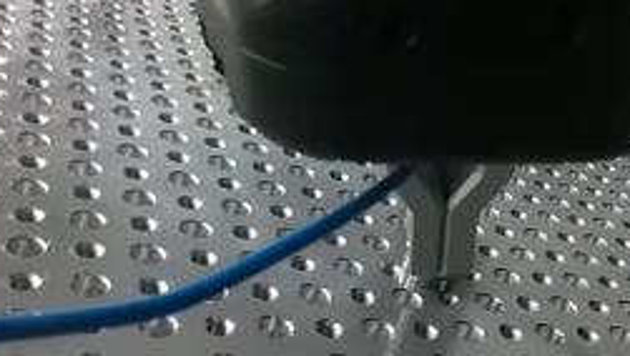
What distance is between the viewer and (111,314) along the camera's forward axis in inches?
6.73

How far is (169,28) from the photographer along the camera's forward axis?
1.188 ft

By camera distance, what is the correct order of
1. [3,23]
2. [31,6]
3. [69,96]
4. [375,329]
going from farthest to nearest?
[31,6]
[3,23]
[69,96]
[375,329]

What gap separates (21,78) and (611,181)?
0.825 feet

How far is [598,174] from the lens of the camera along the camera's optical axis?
1.152 feet

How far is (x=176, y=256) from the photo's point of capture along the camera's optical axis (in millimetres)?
205

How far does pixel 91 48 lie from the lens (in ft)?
1.04

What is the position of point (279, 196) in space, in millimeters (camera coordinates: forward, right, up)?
(249, -11, -6)

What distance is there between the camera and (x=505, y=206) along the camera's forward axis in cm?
29.0

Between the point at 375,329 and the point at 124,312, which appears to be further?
the point at 375,329

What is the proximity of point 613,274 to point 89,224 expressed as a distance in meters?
0.18

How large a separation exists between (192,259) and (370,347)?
0.177 ft

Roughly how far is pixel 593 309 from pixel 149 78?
0.18 metres

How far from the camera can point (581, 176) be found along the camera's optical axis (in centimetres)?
34.4

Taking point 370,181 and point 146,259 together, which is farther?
point 370,181

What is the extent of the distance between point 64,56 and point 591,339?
0.22 meters

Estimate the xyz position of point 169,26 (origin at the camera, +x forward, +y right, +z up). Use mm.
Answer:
(367, -67, 70)

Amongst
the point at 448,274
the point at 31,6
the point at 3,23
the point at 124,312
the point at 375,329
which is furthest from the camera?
the point at 31,6

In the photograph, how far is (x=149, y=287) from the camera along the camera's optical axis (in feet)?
0.63

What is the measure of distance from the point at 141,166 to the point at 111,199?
0.02m

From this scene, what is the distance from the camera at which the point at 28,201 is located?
0.21m

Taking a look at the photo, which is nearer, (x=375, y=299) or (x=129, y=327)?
(x=129, y=327)

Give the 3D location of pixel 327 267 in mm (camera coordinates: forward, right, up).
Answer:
(220, 4, -26)
